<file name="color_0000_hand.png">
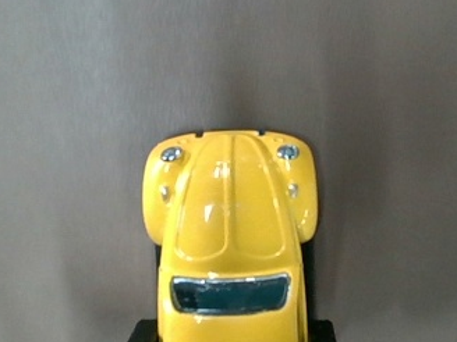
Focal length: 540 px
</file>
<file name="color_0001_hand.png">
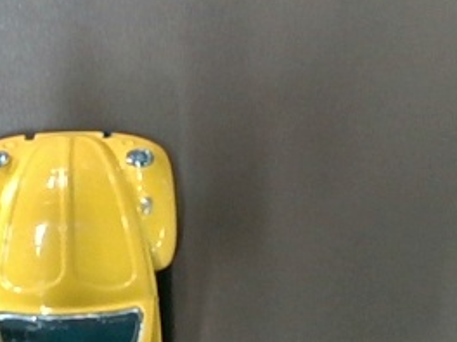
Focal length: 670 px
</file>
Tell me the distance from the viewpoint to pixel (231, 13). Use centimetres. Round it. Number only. 15
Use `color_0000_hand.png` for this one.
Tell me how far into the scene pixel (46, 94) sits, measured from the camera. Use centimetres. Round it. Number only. 15
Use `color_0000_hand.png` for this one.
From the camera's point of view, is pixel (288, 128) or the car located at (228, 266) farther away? pixel (288, 128)
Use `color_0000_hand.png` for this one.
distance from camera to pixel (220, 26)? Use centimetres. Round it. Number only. 15
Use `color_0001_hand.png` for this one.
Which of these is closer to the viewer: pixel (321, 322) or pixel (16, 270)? pixel (16, 270)
